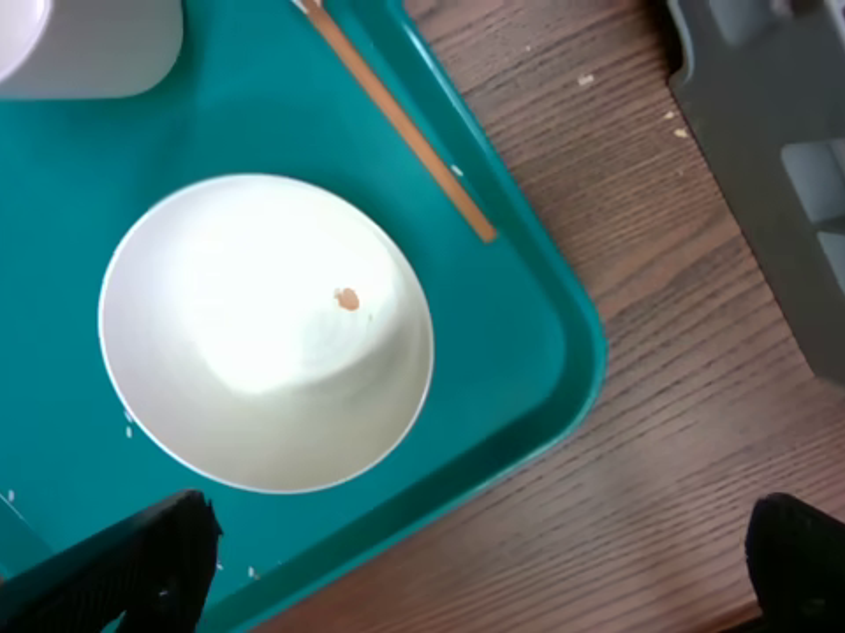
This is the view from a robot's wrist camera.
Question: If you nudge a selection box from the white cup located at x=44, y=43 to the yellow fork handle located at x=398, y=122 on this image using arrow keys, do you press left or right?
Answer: right

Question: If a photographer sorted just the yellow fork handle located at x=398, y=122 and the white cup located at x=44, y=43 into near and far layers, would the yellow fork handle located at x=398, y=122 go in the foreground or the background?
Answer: the background

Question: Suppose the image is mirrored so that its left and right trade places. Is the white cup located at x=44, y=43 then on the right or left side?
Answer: right

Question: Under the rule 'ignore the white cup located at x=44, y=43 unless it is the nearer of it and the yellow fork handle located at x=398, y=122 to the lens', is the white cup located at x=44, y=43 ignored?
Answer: no

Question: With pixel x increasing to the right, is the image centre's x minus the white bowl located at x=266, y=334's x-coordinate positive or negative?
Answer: positive

